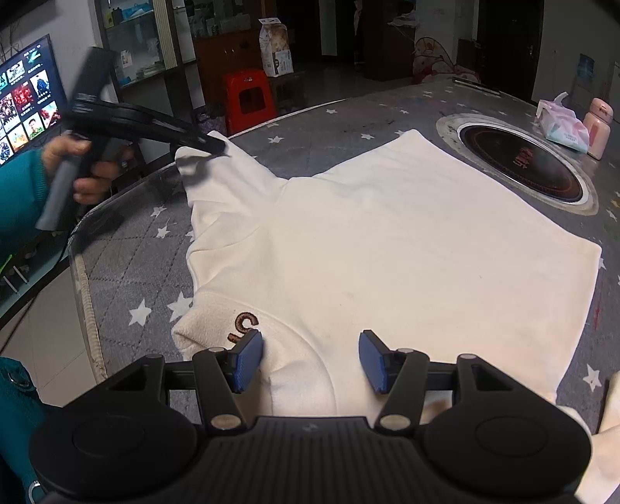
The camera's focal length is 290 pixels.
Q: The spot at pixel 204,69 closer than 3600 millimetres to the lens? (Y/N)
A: Y
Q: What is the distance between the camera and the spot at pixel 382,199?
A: 251 millimetres
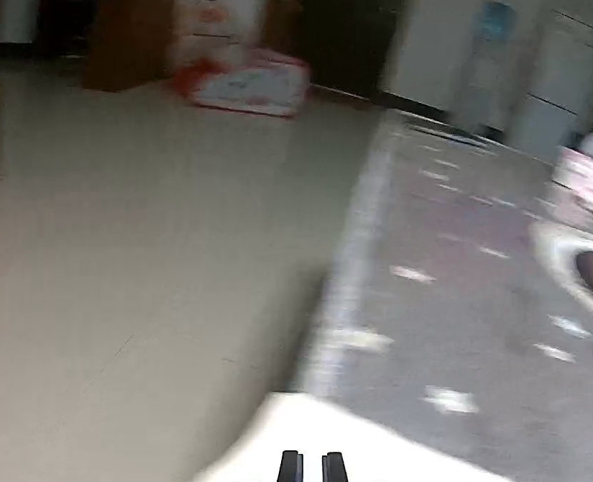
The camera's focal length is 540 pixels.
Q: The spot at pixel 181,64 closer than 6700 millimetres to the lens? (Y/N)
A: Y
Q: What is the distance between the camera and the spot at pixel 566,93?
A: 4033 millimetres
